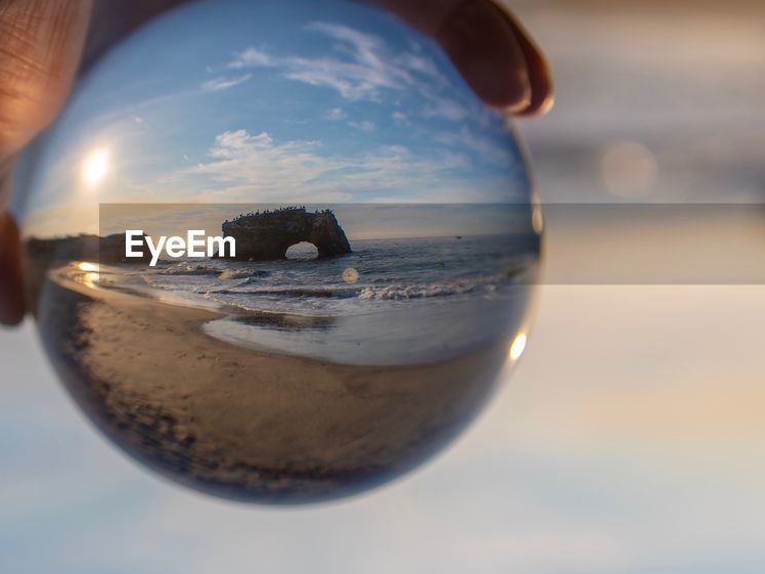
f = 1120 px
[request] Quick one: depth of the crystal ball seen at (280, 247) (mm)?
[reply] 162 mm
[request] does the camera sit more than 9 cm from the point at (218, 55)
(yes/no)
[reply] yes
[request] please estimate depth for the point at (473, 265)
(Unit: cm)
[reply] 17 cm
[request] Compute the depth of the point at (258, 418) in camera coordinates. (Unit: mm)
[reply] 174 mm
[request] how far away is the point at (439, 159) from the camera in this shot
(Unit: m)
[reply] 0.17 m
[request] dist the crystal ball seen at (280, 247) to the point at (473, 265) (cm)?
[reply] 3 cm
